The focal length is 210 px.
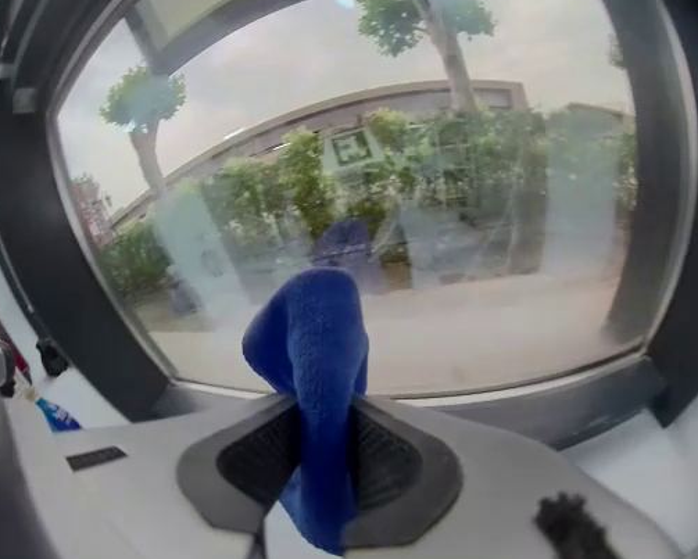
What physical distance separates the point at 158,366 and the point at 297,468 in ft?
1.358

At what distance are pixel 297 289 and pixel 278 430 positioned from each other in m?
0.065

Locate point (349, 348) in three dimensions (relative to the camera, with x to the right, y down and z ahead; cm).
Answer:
(0.0, 3.3, 9.6)

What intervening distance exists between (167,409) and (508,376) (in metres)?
0.558

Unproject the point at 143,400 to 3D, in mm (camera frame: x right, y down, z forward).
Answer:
(-375, 223, 244)

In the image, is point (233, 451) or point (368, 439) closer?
point (233, 451)

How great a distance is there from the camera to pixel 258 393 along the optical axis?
29.3 cm

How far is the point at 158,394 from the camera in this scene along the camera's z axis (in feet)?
0.909

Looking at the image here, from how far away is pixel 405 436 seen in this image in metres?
0.061

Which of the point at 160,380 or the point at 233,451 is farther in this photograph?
the point at 160,380

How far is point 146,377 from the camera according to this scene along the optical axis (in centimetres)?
26.2

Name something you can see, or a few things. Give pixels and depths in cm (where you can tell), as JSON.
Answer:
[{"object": "blue cloth", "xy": [312, 362], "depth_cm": 8.9}, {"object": "window glass", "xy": [436, 211]}]

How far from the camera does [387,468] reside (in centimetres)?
6.2

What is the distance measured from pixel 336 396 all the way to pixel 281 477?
5.1cm

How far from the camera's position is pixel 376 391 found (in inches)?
10.26

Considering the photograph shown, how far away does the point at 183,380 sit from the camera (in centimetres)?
32.2

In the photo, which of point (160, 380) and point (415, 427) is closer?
point (415, 427)

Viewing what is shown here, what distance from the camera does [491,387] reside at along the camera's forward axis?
0.220 metres
